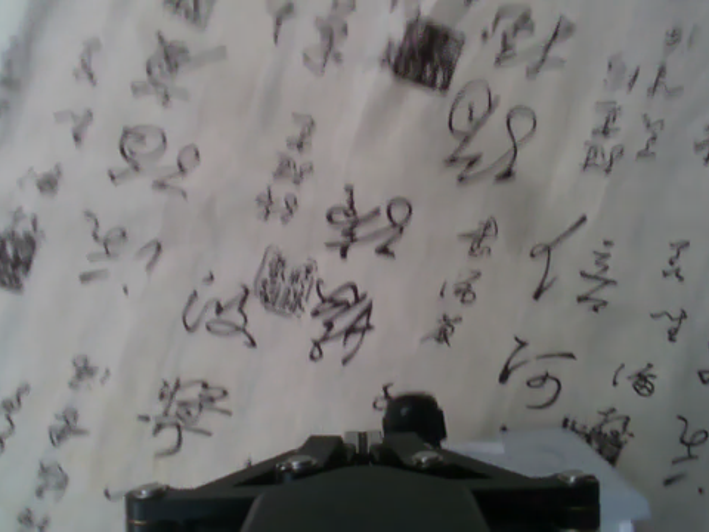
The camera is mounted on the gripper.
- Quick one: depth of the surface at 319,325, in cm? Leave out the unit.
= 32.6
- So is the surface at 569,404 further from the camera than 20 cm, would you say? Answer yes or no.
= yes
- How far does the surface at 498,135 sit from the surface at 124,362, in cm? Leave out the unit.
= 21.1
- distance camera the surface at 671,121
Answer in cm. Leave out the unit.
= 31.3
